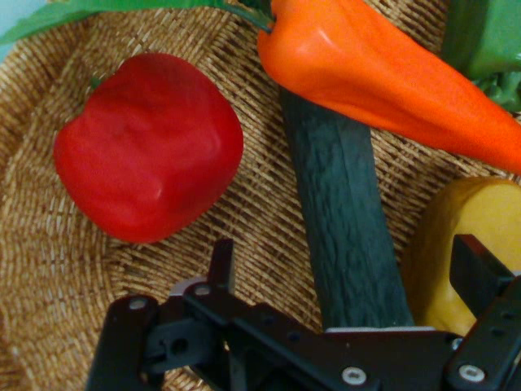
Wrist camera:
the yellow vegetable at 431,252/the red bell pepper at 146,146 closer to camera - the red bell pepper
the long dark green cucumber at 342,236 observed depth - 0.203 m
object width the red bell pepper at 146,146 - 0.076 m
